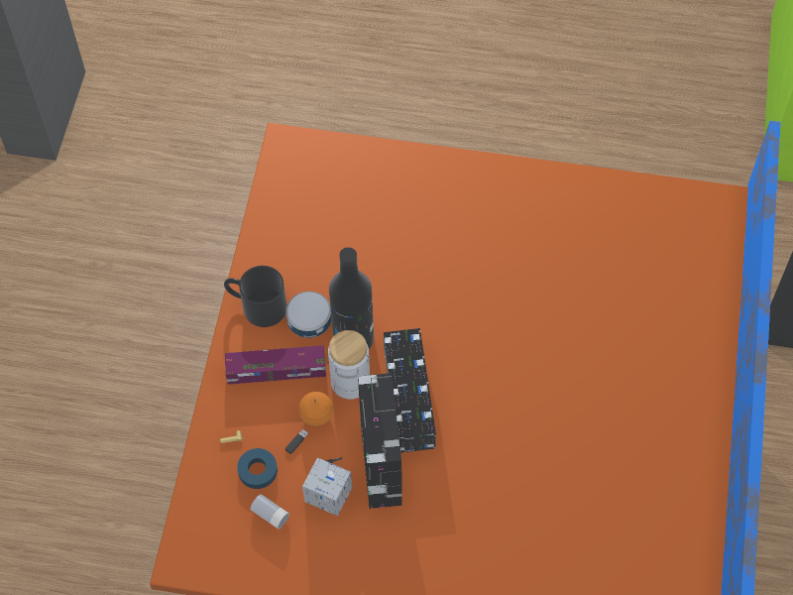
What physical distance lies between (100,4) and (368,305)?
2.12m

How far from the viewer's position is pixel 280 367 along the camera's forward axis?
2817mm

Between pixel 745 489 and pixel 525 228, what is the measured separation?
72.8 centimetres

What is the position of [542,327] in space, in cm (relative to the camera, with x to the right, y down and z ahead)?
(27.4, 5.7, 290.0)

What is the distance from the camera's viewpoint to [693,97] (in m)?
4.32

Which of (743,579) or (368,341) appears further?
(368,341)

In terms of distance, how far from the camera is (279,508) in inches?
106.07

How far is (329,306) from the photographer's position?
9.471 ft

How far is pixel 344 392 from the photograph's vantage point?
280.1 cm

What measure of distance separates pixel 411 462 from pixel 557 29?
80.00 inches

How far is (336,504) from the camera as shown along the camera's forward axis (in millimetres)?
2669

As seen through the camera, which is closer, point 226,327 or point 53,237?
point 226,327

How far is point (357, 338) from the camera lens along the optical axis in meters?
2.73

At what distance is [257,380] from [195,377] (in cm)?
108.6

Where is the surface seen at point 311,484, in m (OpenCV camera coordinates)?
(-0.146, 0.323, 2.669)

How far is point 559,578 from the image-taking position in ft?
8.72

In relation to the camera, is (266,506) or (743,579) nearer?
(743,579)

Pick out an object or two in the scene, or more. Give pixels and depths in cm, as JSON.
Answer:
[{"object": "box", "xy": [327, 486], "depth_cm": 266.7}]
